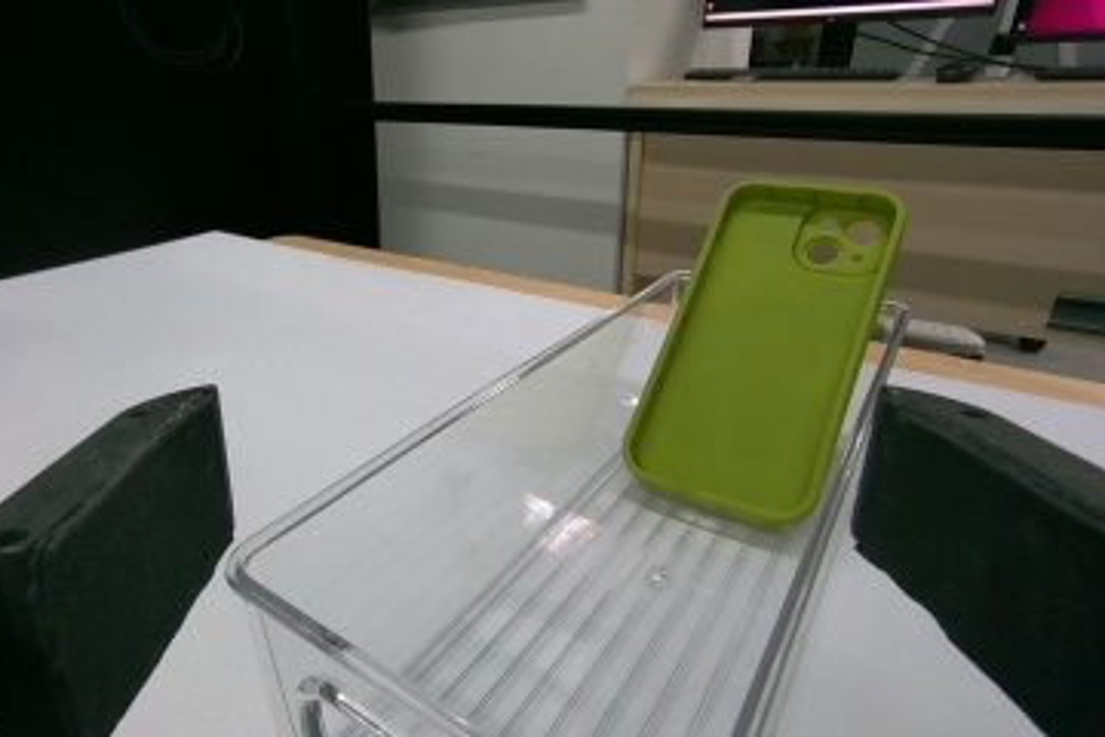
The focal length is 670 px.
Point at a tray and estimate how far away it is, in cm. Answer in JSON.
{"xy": [489, 591], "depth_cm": 22.3}
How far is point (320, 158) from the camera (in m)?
1.60
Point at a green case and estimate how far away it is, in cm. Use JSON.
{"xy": [732, 434], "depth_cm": 26.5}
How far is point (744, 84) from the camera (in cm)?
129.0
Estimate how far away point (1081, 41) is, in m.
1.26
